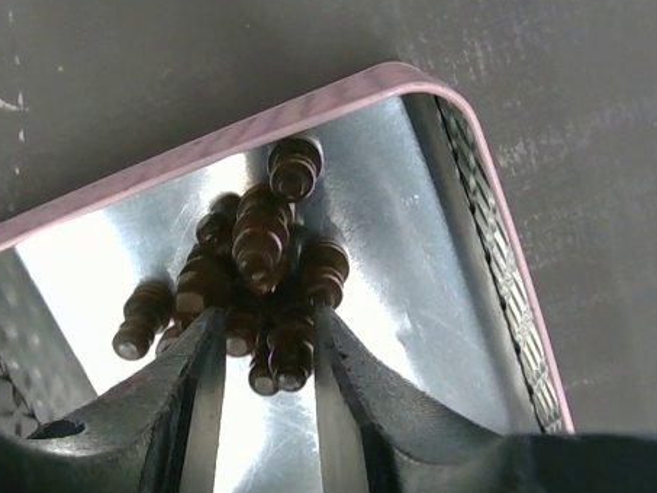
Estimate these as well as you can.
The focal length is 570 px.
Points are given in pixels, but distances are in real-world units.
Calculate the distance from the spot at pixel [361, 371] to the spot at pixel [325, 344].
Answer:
Roughly 0.6 inches
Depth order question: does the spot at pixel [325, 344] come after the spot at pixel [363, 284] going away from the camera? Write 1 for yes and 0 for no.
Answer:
0
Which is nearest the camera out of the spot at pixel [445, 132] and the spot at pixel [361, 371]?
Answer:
The spot at pixel [361, 371]
